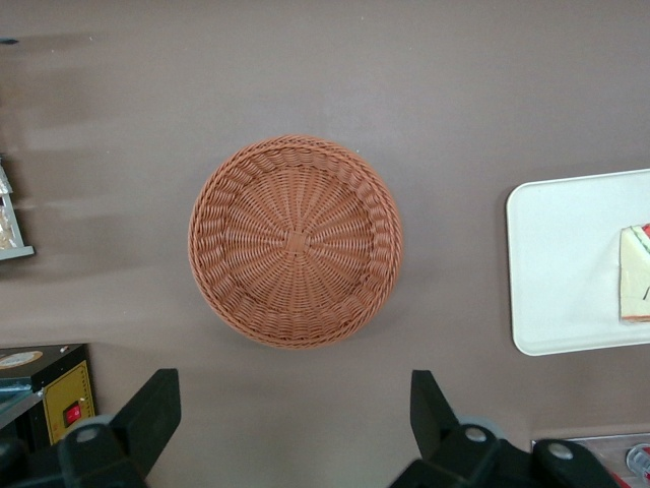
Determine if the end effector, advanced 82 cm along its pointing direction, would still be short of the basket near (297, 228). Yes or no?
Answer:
no
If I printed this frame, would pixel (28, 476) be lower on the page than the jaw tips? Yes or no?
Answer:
yes
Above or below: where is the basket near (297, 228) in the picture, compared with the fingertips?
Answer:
above
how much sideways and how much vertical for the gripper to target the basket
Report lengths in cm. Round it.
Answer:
3 cm to the left / 1 cm up
